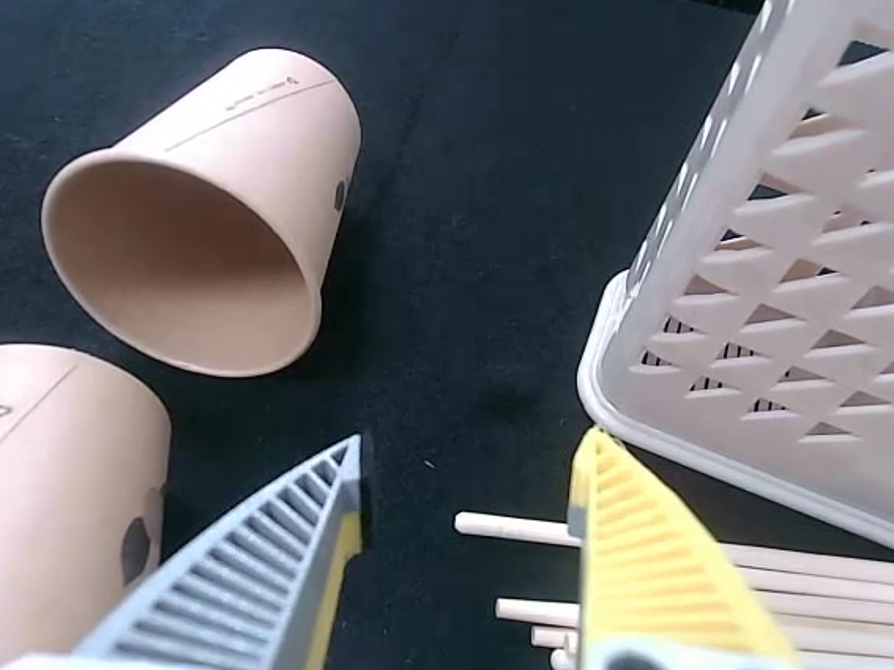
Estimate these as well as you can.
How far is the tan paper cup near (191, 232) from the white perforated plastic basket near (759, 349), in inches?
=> Roughly 6.6 inches in a straight line.
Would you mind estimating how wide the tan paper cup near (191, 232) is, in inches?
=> Something like 3.6 inches.
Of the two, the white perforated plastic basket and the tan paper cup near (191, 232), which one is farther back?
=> The tan paper cup is more distant.
